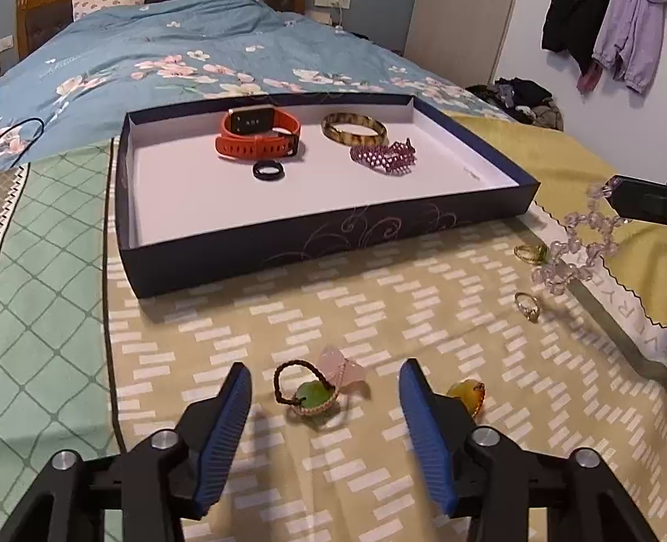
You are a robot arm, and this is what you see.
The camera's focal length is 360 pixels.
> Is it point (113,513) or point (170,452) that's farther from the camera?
Point (113,513).
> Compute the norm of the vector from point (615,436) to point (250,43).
1329 mm.
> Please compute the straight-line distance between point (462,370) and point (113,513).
161 mm.
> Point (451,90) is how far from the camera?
907 mm.
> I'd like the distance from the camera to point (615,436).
135 mm.
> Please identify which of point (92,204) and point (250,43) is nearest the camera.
Point (92,204).
